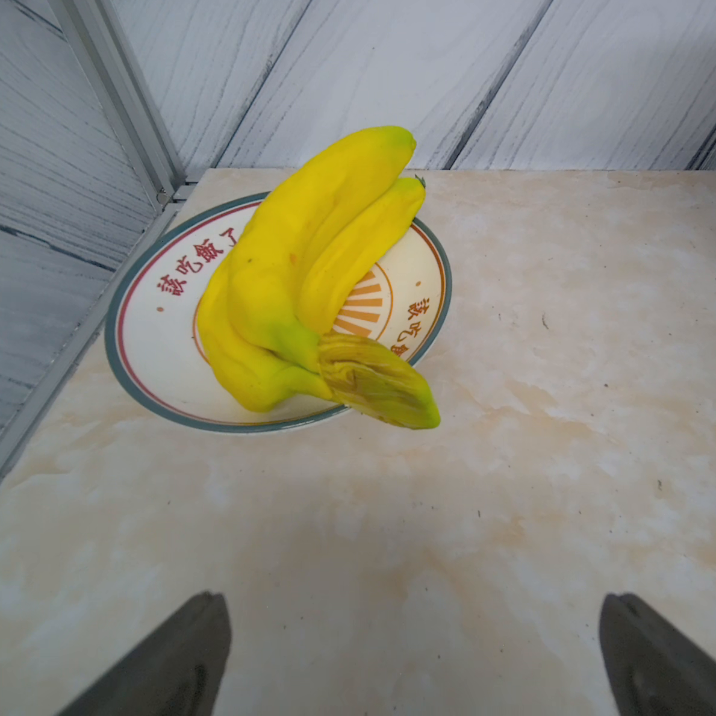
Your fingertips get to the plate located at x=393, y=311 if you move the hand 0.4 cm to the left, 1.0 cm up and 17.5 cm forward.
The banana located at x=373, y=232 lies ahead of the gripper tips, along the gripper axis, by 19.1 cm.
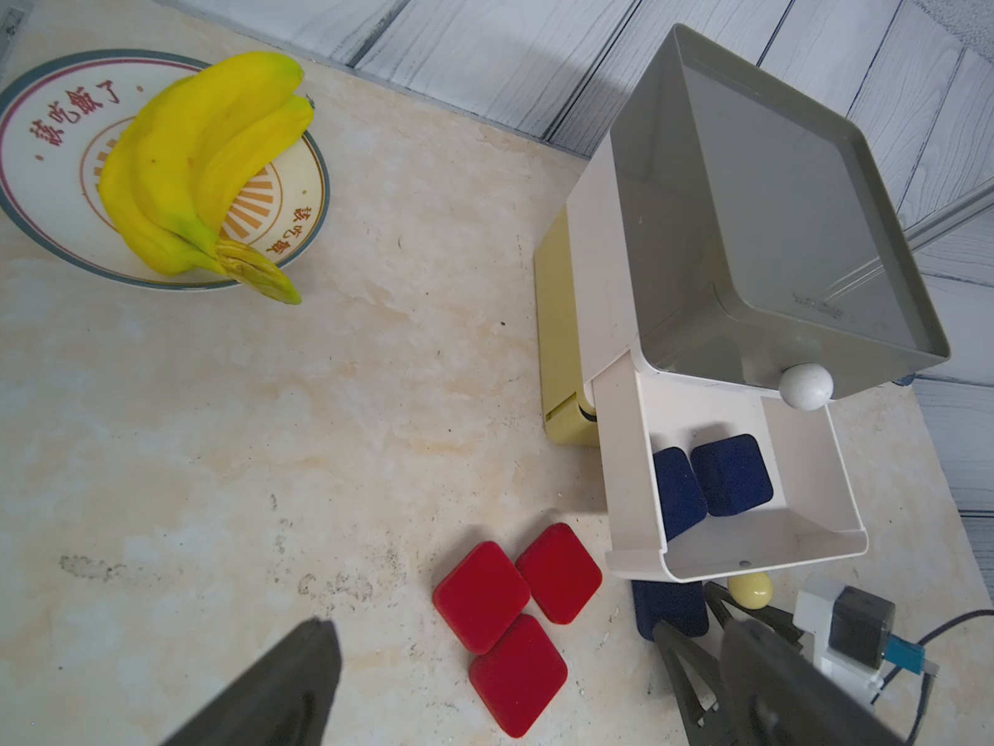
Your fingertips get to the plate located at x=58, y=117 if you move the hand 32.1 cm to the left, 11.8 cm up and 28.1 cm forward.
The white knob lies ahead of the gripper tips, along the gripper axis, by 16.7 cm.
